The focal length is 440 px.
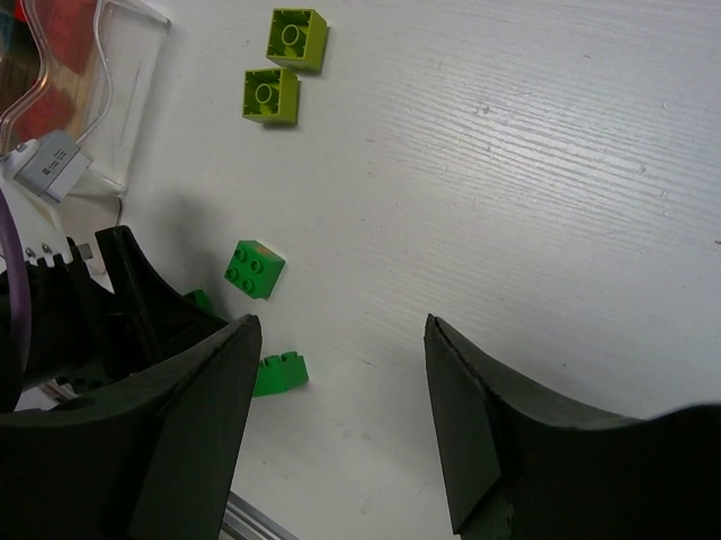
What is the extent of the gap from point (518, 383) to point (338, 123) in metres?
0.251

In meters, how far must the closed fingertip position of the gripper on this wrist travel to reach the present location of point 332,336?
0.166

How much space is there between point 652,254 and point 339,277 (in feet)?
0.610

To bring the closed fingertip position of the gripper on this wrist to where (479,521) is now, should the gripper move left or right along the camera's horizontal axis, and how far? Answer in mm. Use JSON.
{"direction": "right", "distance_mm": 29}

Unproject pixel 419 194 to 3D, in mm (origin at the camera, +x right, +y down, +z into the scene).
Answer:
(37, -52, 280)

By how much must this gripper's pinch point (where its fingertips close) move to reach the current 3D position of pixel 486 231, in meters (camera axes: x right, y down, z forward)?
(0.081, -0.044, 0.115)

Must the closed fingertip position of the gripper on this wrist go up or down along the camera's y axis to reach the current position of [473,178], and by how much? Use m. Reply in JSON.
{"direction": "up", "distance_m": 0.076}

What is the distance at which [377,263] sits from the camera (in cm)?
29.5

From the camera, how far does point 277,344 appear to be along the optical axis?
333 mm

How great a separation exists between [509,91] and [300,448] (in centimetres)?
28.1

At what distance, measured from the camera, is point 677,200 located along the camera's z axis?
0.224 meters

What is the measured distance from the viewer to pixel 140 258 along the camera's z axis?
0.263 m

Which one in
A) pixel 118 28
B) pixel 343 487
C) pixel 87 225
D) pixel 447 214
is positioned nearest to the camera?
pixel 447 214

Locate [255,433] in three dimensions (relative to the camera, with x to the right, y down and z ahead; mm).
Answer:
(-84, 124, 347)

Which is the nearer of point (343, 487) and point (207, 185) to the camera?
point (343, 487)

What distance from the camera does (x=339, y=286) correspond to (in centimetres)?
30.8

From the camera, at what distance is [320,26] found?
0.946 ft

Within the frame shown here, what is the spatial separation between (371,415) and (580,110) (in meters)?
0.228

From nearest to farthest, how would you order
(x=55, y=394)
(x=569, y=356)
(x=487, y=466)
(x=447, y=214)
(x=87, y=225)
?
(x=487, y=466), (x=569, y=356), (x=447, y=214), (x=87, y=225), (x=55, y=394)

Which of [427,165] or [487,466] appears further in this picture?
[427,165]

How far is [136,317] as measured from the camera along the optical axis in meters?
0.253

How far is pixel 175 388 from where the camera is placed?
0.279ft

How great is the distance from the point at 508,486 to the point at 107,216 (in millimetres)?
427

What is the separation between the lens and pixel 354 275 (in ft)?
0.994

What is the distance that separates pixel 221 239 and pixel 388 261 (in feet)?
0.466

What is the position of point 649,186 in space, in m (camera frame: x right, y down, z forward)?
(0.151, -0.048, 0.229)

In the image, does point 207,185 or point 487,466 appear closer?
point 487,466
